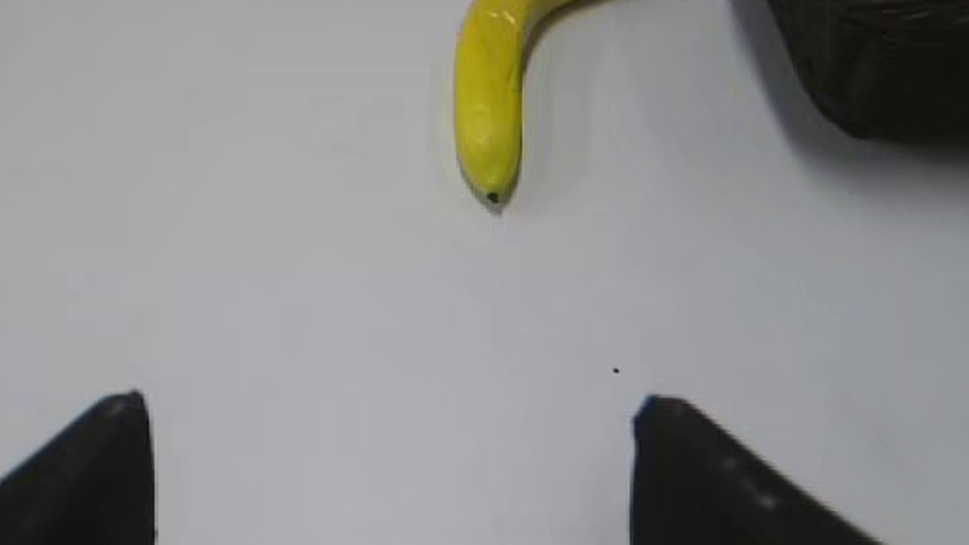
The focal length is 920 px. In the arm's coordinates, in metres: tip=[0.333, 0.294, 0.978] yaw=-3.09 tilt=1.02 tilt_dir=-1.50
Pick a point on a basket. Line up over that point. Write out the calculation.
Basket: at (870, 0)
Going straight down, the gripper lands: below the picture
Error right in the picture ≈ 0.186 m
Error up in the picture ≈ 0.238 m
Picture right, in the arm's axes = (cos(yaw), sin(yaw)) = (cos(-3.09), sin(-3.09)) = (-0.999, -0.052)
Picture up, in the arm's axes = (-sin(yaw), cos(yaw)) = (0.052, -0.999)
Move = error right × picture right + error up × picture up = 0.186 × (-0.999, -0.052) + 0.238 × (0.052, -0.999) = (-0.173, -0.247) m
Target = tip + move = (0.333, 0.294) + (-0.173, -0.247) = (0.160, 0.047) m
Length of the move = √((-0.173)² + (-0.247)²) = 0.302 m
Lined up to begin with (within 0.02 m)? 0.302 ≥ 0.02, so no
